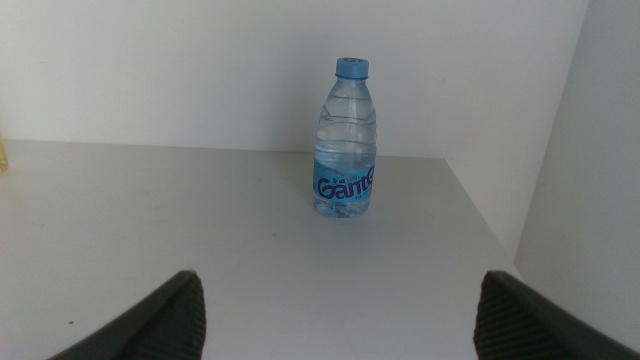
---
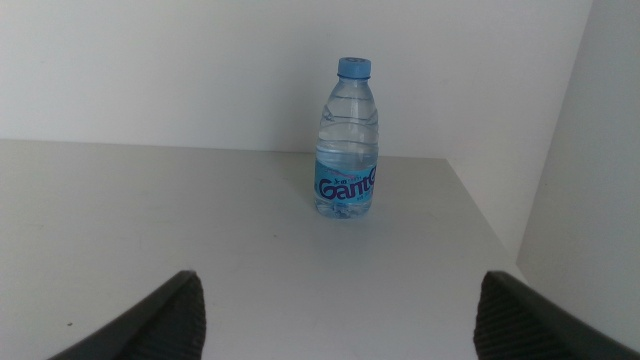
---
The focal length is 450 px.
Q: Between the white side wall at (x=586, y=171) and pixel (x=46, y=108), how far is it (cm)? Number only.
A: 72.5
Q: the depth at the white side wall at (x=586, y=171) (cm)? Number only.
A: 59.9
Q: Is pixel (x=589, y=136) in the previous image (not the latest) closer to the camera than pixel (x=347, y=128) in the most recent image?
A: no
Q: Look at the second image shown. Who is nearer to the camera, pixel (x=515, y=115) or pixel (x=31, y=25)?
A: pixel (x=31, y=25)
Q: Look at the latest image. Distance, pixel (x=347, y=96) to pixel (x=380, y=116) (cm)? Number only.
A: 19.2
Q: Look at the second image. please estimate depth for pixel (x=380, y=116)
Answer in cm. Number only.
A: 64.9
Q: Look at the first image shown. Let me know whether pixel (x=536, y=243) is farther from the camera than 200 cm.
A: no
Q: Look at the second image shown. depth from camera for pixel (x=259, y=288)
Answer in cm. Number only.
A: 39.4
